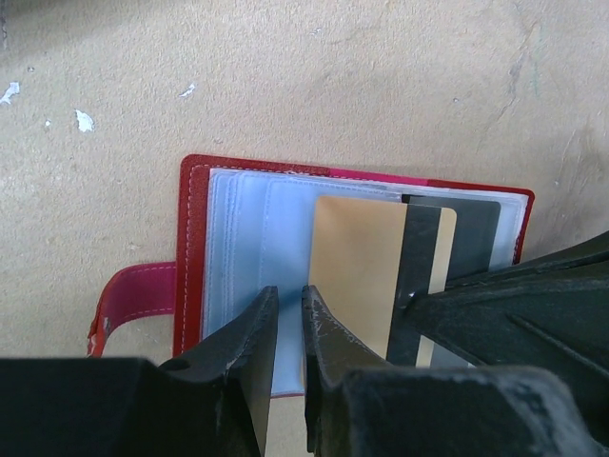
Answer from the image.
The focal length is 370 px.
The distance between the lens and point column 46, row 165 is 0.125 meters.
Looking through the camera, point column 553, row 170 is about 0.196 meters away.
The camera is separated from point column 483, row 198 by 0.175 meters.
